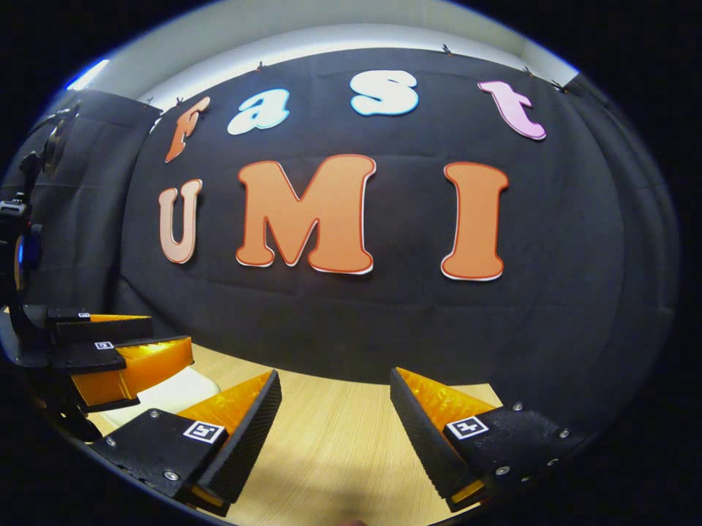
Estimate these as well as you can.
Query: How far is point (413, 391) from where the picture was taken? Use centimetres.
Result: 10.9 cm
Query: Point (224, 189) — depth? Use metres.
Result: 0.581 m
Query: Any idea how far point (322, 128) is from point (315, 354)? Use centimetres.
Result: 69.0 cm
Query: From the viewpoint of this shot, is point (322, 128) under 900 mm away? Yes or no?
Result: Yes
